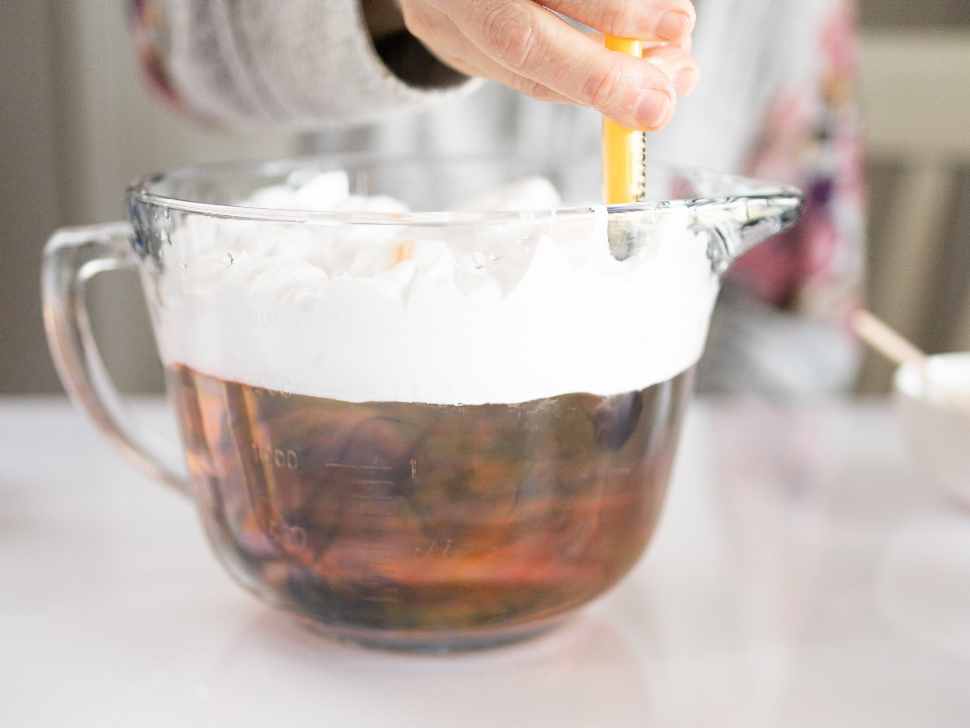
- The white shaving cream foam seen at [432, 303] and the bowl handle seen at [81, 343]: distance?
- 17.9 cm.
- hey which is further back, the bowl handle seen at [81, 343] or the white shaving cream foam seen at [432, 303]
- The bowl handle.
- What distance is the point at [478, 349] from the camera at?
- 47.1 cm.
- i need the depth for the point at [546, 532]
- 50.8 cm.
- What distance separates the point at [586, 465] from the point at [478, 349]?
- 5.8 cm.
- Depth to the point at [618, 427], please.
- 50.2 cm.
